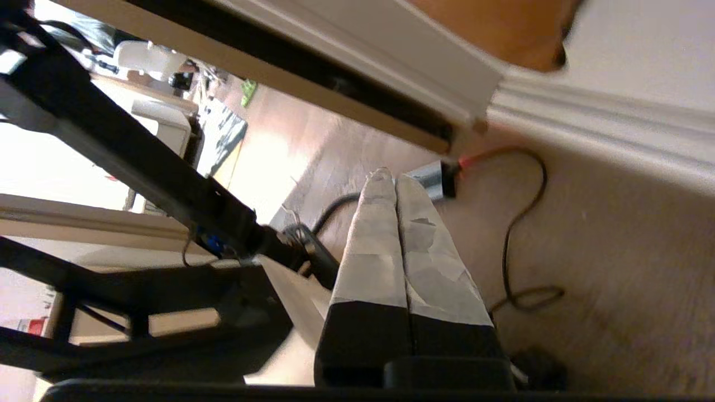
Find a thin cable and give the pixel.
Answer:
(513, 225)

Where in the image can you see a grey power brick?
(427, 180)

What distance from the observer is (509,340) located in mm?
754

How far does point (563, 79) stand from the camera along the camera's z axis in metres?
0.70
